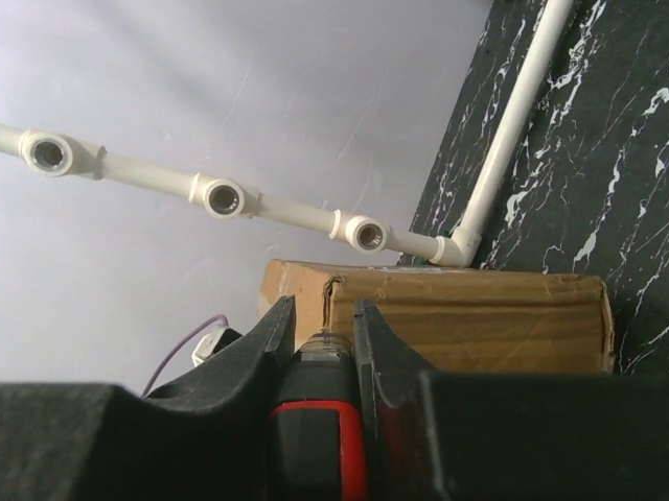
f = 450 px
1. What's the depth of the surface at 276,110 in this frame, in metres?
0.719 m
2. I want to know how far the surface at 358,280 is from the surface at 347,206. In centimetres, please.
54.2 cm
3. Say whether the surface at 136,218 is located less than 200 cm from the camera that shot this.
Yes
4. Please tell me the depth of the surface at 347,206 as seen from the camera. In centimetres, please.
78.1 cm
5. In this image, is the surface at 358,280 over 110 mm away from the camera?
Yes
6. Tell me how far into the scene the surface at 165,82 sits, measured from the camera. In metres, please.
0.684 m
